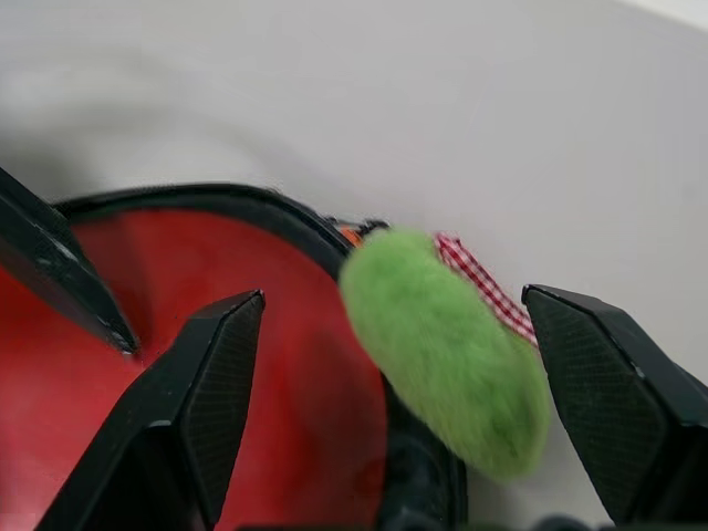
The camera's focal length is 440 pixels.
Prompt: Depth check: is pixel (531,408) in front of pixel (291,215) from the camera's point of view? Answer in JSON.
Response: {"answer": true}

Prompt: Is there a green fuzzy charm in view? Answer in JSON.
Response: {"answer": true}

